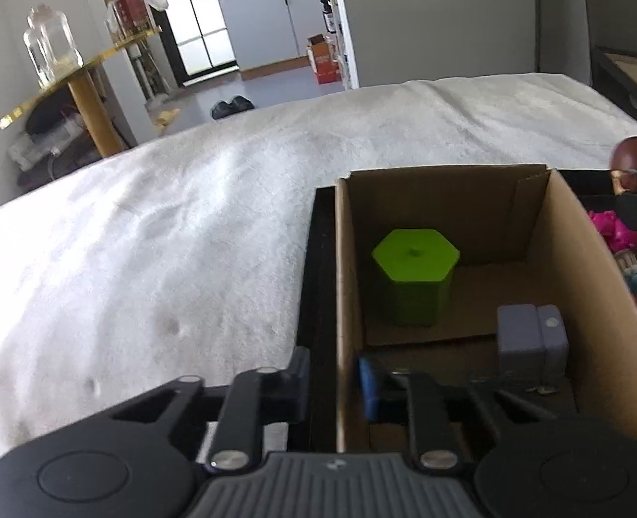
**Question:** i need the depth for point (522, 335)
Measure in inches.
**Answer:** Close to 6.9 in.

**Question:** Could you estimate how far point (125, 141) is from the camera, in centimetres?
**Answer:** Maybe 148.5 cm.

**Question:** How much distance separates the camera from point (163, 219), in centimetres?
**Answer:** The camera is 43.9 cm from point (163, 219).

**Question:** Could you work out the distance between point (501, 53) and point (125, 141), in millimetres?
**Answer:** The distance is about 1818 mm.

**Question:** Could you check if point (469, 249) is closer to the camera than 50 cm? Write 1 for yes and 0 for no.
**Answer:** 1

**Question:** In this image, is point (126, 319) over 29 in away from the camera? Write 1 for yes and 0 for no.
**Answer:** 0

